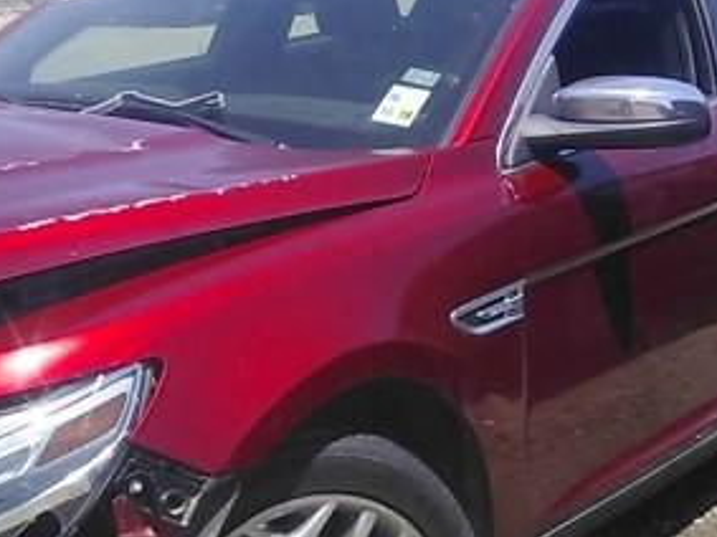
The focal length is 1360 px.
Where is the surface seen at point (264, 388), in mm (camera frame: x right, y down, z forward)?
(-161, 206, 2327)

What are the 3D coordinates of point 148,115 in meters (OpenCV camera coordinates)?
(-0.49, -0.36, 3.19)

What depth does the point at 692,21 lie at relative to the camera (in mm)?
3965

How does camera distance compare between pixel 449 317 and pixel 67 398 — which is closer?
pixel 67 398

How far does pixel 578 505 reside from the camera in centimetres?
332

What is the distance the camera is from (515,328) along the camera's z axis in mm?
2949

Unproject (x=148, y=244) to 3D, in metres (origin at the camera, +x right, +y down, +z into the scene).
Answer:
(-0.36, -0.04, 2.35)

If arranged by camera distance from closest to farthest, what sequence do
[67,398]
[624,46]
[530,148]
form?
[67,398], [530,148], [624,46]

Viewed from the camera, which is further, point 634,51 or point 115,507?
point 634,51

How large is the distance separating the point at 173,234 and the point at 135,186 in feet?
0.61

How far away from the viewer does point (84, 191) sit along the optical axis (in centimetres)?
247

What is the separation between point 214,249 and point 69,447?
1.71 ft

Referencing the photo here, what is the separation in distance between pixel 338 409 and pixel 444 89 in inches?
34.6

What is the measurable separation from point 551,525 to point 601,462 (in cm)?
25

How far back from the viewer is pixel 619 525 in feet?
13.8

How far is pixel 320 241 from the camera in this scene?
2.58 m

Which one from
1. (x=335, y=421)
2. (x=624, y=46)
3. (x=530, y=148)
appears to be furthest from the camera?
(x=624, y=46)

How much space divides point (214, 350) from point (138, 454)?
0.80 ft

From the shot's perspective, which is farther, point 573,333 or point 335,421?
point 573,333

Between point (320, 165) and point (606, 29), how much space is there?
1231 mm

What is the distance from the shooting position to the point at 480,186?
2.93 meters

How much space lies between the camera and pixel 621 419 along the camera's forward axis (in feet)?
11.2

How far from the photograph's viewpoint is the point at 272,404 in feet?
7.64
